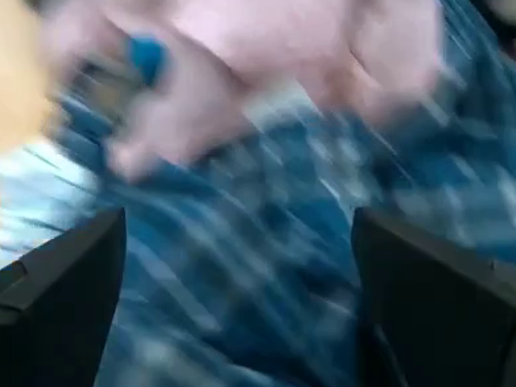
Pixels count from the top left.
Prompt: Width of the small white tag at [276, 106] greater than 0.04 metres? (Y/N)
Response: N

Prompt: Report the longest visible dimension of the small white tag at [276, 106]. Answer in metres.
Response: 0.029 metres

